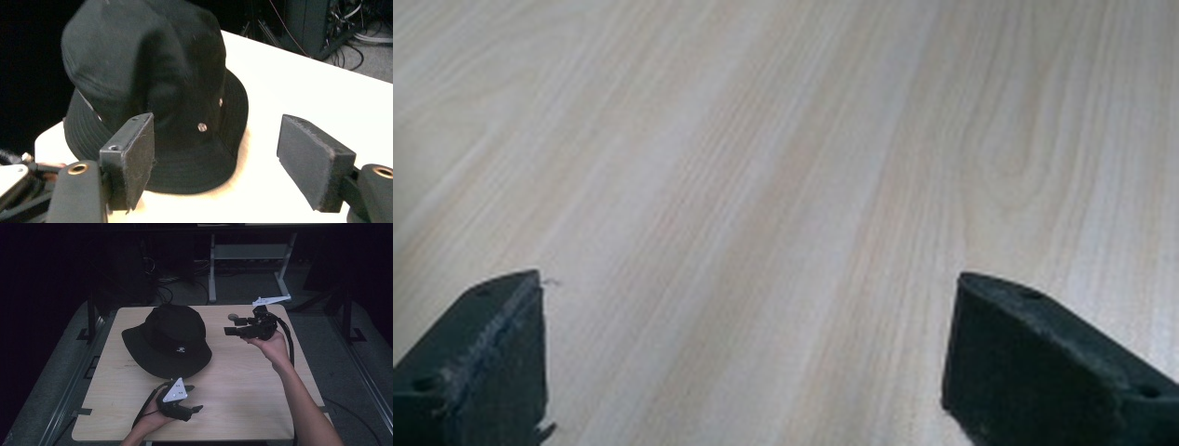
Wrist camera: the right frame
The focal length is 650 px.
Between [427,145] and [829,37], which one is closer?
[427,145]

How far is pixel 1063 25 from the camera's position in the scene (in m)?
0.254

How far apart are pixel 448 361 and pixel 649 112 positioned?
15.4 centimetres

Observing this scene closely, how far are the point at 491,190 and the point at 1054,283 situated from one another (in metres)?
0.160

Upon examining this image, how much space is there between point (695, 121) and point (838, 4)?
0.084 meters

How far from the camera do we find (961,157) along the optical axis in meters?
0.207

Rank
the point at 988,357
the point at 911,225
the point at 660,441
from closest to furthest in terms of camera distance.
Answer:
the point at 988,357 < the point at 660,441 < the point at 911,225

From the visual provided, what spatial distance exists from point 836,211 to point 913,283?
0.102 ft

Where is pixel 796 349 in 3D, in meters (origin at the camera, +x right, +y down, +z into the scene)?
(0.002, 0.031, 0.159)

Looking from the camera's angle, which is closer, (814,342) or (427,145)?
(814,342)

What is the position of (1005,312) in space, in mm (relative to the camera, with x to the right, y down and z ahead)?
(30, 12, 93)

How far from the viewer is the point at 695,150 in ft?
0.668

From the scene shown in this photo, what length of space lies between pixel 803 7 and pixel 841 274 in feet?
0.417

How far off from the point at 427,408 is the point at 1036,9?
0.836ft

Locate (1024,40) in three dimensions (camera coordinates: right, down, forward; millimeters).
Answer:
(82, -64, 248)

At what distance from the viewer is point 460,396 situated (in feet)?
0.216

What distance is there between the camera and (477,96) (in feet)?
0.711

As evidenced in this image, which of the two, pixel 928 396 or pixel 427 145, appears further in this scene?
pixel 427 145

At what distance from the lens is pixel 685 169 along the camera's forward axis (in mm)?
198

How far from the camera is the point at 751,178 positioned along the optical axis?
0.197m

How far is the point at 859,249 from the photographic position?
0.181 meters

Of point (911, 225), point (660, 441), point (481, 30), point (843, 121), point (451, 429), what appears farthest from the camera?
point (481, 30)

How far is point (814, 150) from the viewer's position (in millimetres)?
206
